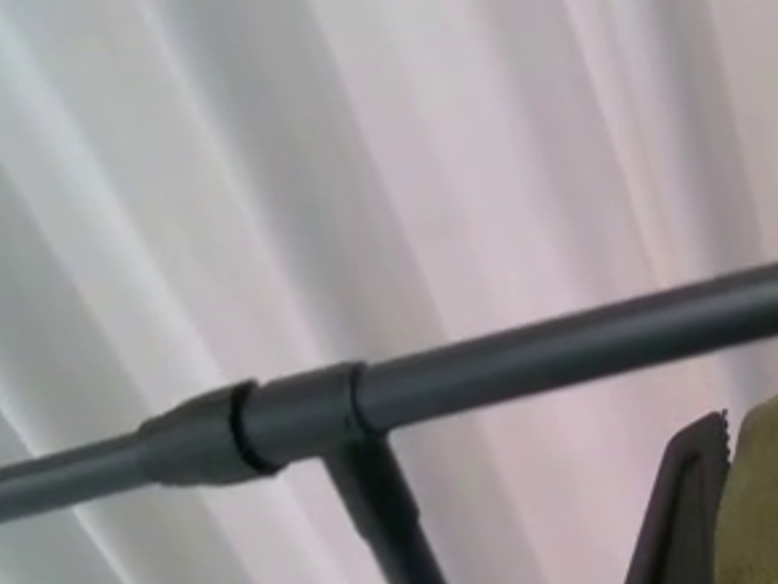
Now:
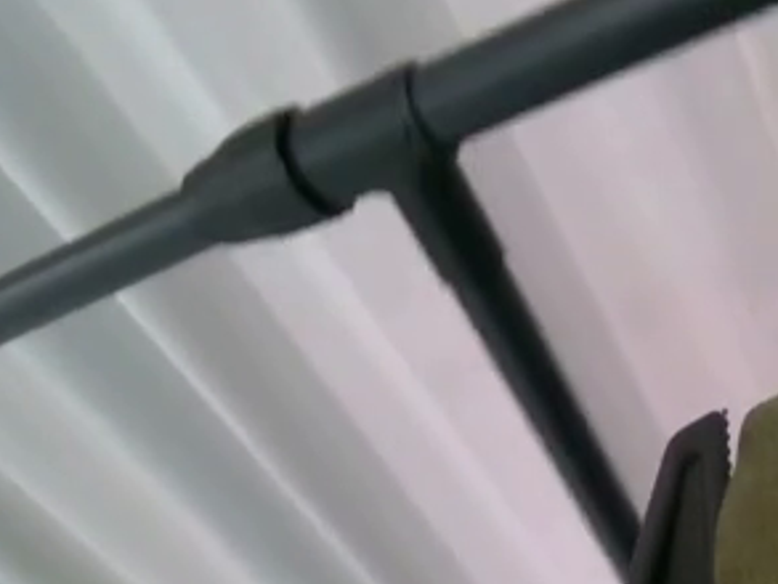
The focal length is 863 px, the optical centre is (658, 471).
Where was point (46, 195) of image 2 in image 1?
out of view
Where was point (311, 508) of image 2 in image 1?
out of view
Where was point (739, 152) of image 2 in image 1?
hidden
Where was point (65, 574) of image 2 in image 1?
out of view
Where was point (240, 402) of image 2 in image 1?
[126, 535]
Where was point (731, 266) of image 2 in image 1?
[633, 452]
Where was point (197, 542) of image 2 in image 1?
out of view
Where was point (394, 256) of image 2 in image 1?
hidden
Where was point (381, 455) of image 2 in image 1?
out of view
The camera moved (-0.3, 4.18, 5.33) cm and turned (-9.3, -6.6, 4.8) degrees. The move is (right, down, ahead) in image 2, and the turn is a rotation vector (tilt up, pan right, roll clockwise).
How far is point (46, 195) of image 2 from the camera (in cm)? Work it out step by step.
In image 1: out of view, so can't triangulate
Estimated depth ≈ 100.9 cm
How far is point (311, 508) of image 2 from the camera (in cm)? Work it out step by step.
In image 1: out of view, so can't triangulate
Estimated depth ≈ 123.6 cm
